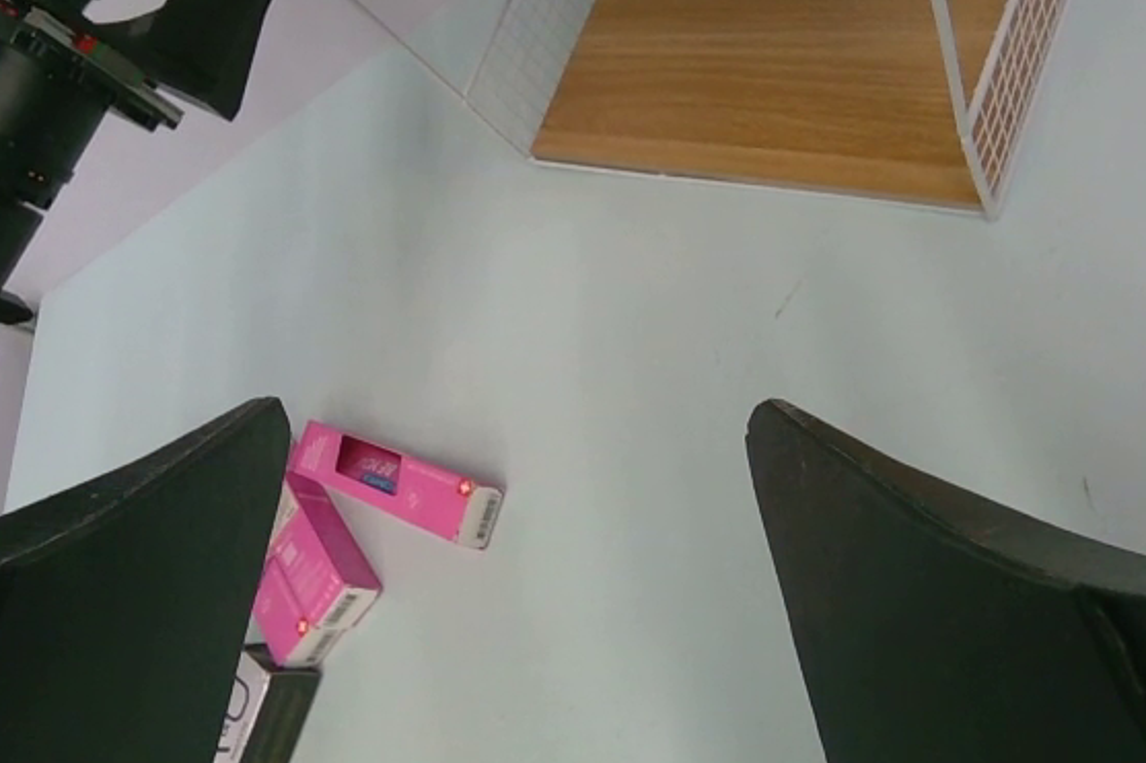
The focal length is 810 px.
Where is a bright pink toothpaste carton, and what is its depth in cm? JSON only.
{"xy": [455, 506], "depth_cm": 46.6}
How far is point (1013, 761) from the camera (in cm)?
7.1
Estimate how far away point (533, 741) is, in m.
0.42
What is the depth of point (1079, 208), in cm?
35.7
